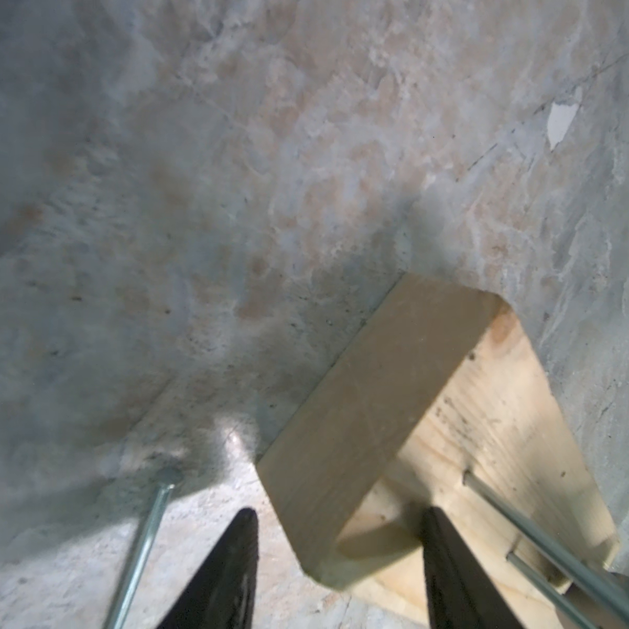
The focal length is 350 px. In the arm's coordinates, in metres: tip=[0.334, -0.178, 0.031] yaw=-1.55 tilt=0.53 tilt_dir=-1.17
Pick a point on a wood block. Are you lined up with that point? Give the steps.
Wood block: pixel (432, 402)
Going straight down, the gripper lands at: (337, 520)
Gap right in the picture: about 0.020 m
Gap up in the picture: about 0.034 m
Picture right, in the arm's axes = (cos(yaw), sin(yaw)) = (cos(-1.55), sin(-1.55)) = (0.021, -1.000)
Picture up, in the arm's axes = (-sin(yaw), cos(yaw)) = (1.000, 0.021)
Move = gap right * picture right + gap up * picture up = 0.020 * (0.021, -1.000) + 0.034 * (1.000, 0.021) = (0.034, -0.019) m
New position = tip + move = (0.334, -0.178) + (0.034, -0.019) = (0.368, -0.197) m
Length of the move = sqrt(0.034^2 + (-0.019)^2) = 0.039 m
Lined up (within 0.02 m)? 0.039 >= 0.02, so no
